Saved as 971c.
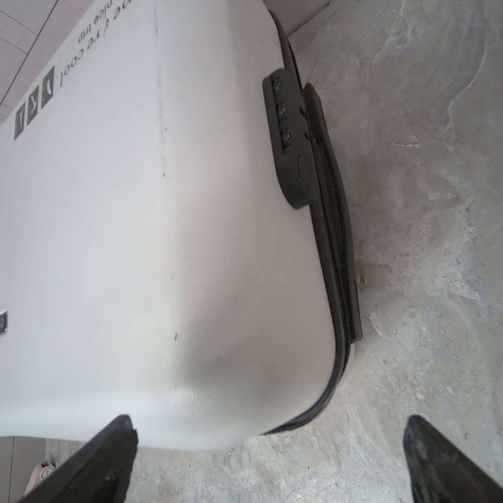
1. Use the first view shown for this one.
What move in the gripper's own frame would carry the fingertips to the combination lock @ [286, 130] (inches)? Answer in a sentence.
The arm brings its fingertips to the combination lock @ [286, 130] by translating the gripper 0.6 inches to the right, 3.2 inches up and 4.4 inches forward.
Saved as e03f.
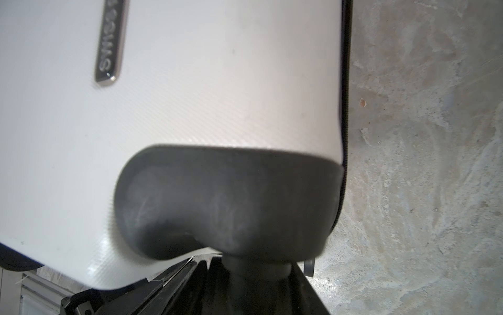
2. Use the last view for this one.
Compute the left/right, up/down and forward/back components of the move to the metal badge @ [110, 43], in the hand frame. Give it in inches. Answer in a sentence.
To land the fingertips on the metal badge @ [110, 43], translate the gripper 2.3 inches to the left, 3.9 inches up and 1.3 inches forward.
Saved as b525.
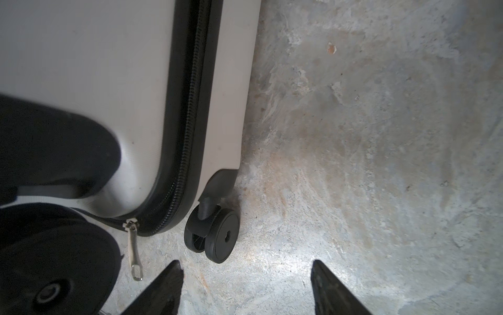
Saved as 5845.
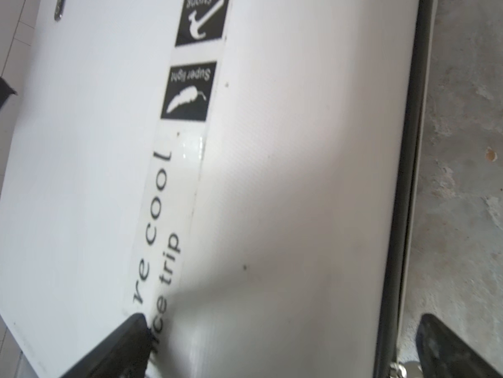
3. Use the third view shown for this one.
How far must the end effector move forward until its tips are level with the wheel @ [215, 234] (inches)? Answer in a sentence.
The remaining forward travel before the fingers are even with the wheel @ [215, 234] is 2.9 inches.
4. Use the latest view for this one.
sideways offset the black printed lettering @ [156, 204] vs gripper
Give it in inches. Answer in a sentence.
Taken left-right from the claw, the black printed lettering @ [156, 204] is located 1.7 inches to the left.
